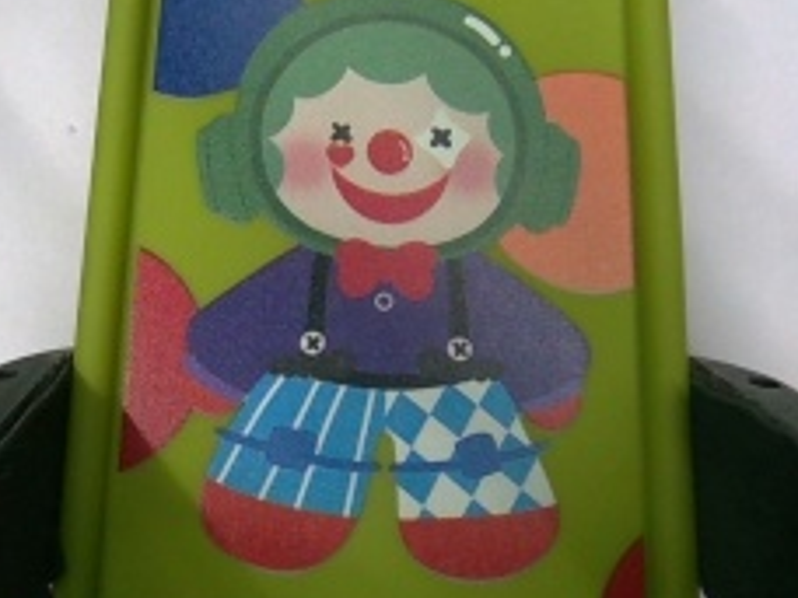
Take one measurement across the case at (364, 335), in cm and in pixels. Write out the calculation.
Physical size ≈ 6.5 cm
Edge pixels: (78, 335), (680, 335)
Size in pixels = 680 - 78 = 602 px
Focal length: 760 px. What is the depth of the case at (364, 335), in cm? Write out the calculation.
Distance from the camera = focal length × physical size / size in pixels = 760 × 6.5 / 602 = 8.2 cm
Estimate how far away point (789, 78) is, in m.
0.145
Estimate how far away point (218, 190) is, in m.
0.086
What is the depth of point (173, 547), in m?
0.079
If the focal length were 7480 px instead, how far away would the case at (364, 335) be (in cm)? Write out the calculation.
Distance from the camera = focal length × physical size / size in pixels = 7480 × 6.5 / 602 = 80.8 cm
